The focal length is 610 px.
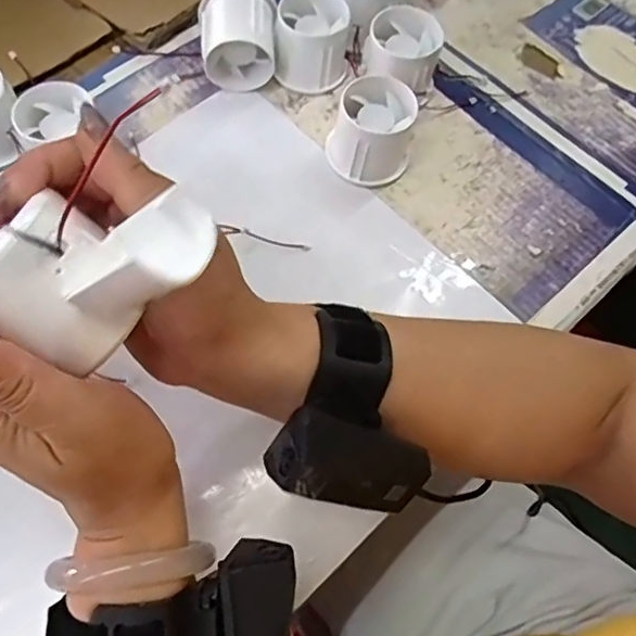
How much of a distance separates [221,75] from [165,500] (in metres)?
0.322

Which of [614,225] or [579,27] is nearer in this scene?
[614,225]

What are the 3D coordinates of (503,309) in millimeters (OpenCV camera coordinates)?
(118, -5, 391)

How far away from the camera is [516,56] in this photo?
487 millimetres

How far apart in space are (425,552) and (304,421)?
269 mm

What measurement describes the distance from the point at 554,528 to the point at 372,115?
0.332 m

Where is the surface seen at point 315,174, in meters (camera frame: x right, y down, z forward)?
(-0.002, -0.100, 0.418)

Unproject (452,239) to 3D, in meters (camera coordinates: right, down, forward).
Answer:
(0.090, -0.053, 0.412)

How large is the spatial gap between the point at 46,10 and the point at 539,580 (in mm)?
573

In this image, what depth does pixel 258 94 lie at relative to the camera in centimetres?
44.4

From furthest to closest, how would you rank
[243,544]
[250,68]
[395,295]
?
1. [250,68]
2. [395,295]
3. [243,544]

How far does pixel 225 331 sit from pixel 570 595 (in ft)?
1.122

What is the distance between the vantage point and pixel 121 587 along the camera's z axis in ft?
0.785

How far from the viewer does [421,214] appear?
41.8 centimetres

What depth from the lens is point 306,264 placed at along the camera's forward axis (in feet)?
1.303

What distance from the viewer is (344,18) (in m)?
0.432

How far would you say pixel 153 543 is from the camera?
0.245 metres

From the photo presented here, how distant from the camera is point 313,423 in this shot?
0.249m

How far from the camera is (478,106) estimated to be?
461mm

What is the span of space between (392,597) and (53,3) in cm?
53.7

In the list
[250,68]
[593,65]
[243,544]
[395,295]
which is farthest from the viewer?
[593,65]

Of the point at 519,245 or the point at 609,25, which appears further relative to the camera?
the point at 609,25

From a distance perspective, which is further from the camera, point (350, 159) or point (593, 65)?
point (593, 65)
